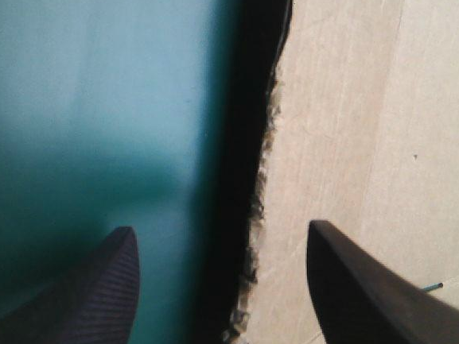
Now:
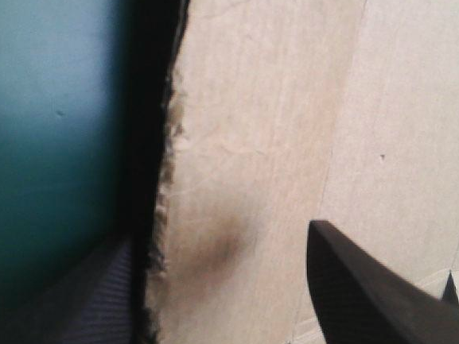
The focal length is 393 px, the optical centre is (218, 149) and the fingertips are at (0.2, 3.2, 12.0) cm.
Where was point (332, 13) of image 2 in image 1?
[377, 33]
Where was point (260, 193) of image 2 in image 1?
[326, 170]
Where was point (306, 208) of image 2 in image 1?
[356, 192]
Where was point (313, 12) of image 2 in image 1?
[364, 31]
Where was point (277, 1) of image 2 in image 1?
[340, 22]
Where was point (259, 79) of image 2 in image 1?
[328, 78]
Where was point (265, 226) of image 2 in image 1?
[329, 199]
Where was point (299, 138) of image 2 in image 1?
[354, 130]
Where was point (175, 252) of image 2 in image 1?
[271, 205]
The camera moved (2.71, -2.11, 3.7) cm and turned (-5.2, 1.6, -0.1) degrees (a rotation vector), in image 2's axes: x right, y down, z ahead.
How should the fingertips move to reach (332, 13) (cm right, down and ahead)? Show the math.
In image 1: (377, 33)
Lens distortion: small
Without the rotation = (377, 33) rotated by (5.2, -1.6, 0.1) degrees = (369, -5)
Shift in x = 369 − 332 = 37 px
Pixels from centre = 369 − 218 = 151 px
Depth = (focal length × move right − pixels from centre × move ahead) / shift = (393 × 2.71 − 151 × 3.7) / 37 = (1065.03 − 558.7) / 37 = 506.33 / 37 = 13.7 cm
Right of the camera = (x − centre x) × depth / focal length = (332 − 218) × 13.7 / 393 = 4.0 cm
Down from the camera = (y − centre y) × depth / focal length = (13 − 149) × 13.7 / 393 = -4.7 cm
From the fingertips = (right, down, depth) − fingertips = (4.0, -4.7, 13.7) − (0.2, 3.2, 12.0) = (3.8, -7.9, 1.7) cm
Between the fingers? no
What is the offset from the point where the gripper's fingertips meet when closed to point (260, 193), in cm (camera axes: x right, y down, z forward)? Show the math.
In image 1: (326, 170)
Lens distortion: small
Without the rotation = (326, 170) rotated by (5.2, -1.6, 0.1) degrees = (314, 134)
Shift in y = 134 − 193 = -59 px
Pixels from centre = 134 − 149 = -15 px
Depth = (focal length × move down − pixels from centre × move ahead) / shift = (393 × (-2.11) − (-15) × 3.7) / (-59) = (-829.23 − (-55.5)) / (-59) = -773.73 / (-59) = 13.1 cm
Right of the camera = (x − centre x) × depth / focal length = (260 − 218) × 13.1 / 393 = 1.4 cm
Down from the camera = (y − centre y) × depth / focal length = (193 − 149) × 13.1 / 393 = 1.5 cm
From the fingertips = (right, down, depth) − fingertips = (1.4, 1.5, 13.1) − (0.2, 3.2, 12.0) = (1.2, -1.7, 1.1) cm
Between the fingers? no
